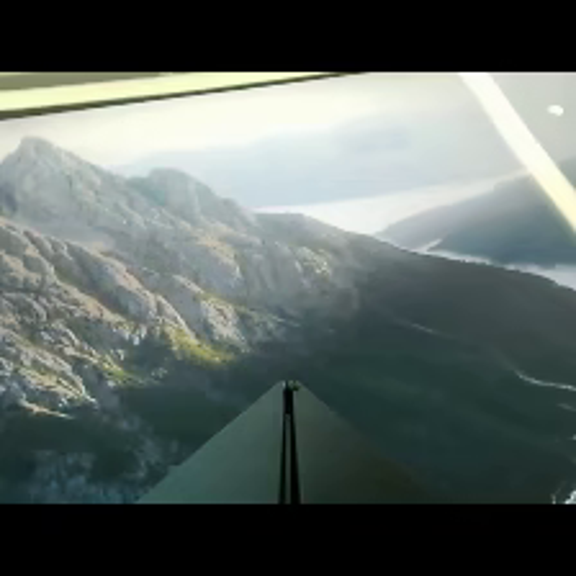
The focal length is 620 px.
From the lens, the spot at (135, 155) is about 69 cm away.
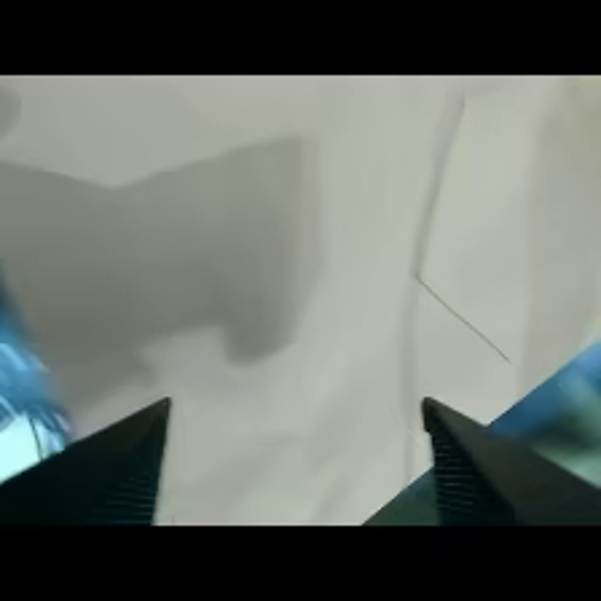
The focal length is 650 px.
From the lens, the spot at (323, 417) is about 25 cm away.
